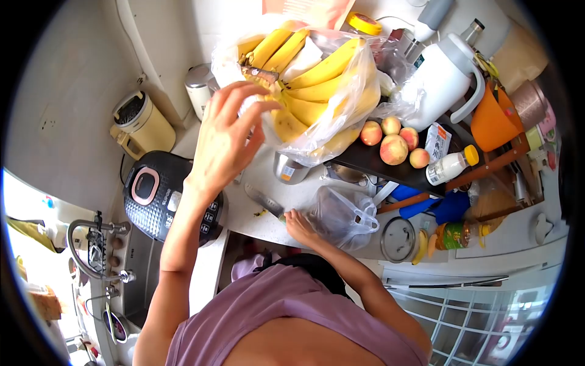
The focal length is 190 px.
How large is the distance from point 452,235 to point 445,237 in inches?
2.05

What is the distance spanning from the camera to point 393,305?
24.2cm

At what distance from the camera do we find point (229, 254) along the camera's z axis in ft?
3.992

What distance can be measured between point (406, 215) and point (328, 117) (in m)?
0.687

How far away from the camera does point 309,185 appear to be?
0.740 meters

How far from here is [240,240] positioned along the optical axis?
1.229 meters

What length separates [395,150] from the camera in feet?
1.033

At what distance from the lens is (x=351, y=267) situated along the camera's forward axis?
1.353 feet

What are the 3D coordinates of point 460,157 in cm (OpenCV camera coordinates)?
(36.1, -4.4, 26.5)

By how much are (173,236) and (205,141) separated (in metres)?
0.166

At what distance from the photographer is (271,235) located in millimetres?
660

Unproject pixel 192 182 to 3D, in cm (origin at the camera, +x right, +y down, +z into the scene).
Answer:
(-12.6, 0.5, 22.3)

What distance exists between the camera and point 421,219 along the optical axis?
29.62 inches

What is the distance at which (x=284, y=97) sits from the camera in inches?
10.72

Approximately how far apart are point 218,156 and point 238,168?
0.110 ft

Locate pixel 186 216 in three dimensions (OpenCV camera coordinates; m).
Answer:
(-0.144, 0.053, 0.234)
